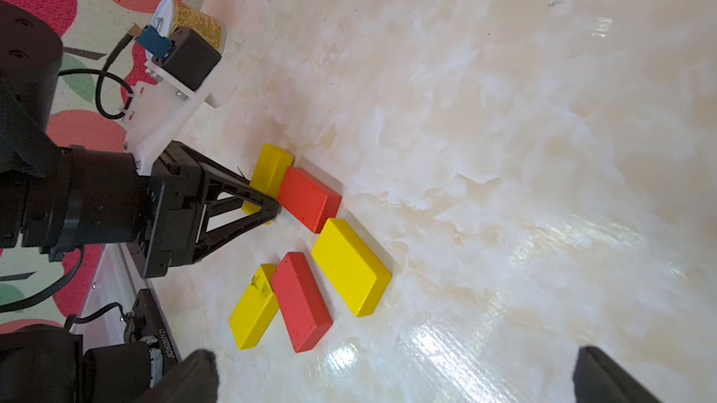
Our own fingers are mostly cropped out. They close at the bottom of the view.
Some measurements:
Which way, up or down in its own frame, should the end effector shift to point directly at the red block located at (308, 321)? down
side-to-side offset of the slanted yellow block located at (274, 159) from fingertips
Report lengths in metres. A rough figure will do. left: 0.10 m
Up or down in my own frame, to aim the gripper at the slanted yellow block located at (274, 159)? down
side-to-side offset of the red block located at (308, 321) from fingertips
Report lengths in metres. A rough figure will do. left: 0.06 m
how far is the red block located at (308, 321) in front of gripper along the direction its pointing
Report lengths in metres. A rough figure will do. 0.13 m
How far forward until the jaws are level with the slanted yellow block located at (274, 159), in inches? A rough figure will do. 9 in
